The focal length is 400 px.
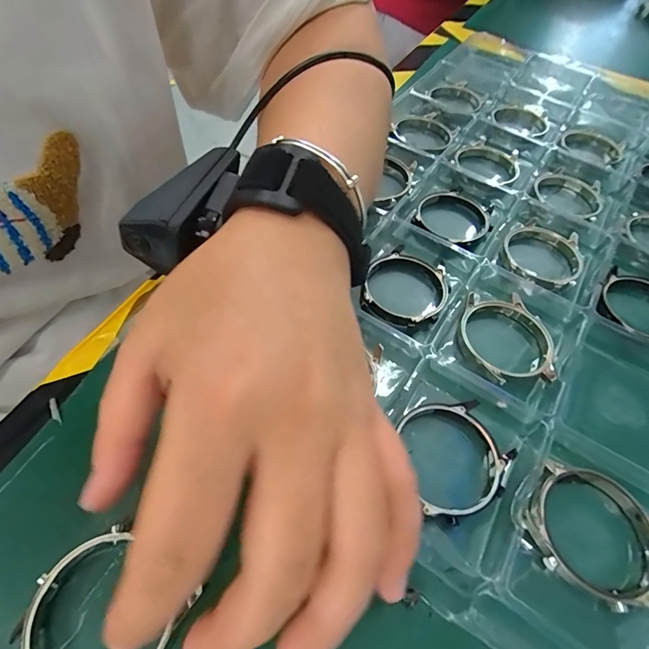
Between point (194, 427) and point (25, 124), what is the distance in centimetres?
16.0

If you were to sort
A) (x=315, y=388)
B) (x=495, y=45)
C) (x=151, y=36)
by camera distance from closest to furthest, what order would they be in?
(x=315, y=388) < (x=151, y=36) < (x=495, y=45)

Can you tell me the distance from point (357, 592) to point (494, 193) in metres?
0.255

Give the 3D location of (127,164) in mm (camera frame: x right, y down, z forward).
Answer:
(-108, -88, 217)

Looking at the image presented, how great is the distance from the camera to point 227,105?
25.6cm

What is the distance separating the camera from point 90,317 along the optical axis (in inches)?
10.94

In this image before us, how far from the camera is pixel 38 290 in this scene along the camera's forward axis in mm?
233

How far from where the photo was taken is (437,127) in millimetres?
312

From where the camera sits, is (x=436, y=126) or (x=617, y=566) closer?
(x=617, y=566)

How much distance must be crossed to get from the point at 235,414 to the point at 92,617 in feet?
0.336

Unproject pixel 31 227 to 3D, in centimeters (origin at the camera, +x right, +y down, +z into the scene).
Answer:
(-14.6, -4.8, 19.6)

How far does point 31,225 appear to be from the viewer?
19.6cm

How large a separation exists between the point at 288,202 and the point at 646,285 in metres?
0.223

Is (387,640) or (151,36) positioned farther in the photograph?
(151,36)

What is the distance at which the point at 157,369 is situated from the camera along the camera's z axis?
0.129 metres

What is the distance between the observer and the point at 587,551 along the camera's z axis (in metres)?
0.156

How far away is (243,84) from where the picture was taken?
0.801 feet

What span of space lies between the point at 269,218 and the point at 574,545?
0.573 feet

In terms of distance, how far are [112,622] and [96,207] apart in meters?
0.202

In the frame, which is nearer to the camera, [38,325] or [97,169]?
[97,169]

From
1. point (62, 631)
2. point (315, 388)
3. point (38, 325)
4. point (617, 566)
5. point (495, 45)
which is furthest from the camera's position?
point (495, 45)

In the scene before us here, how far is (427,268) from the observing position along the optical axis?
0.742ft

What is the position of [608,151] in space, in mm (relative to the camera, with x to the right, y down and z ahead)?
(230, -140, 321)
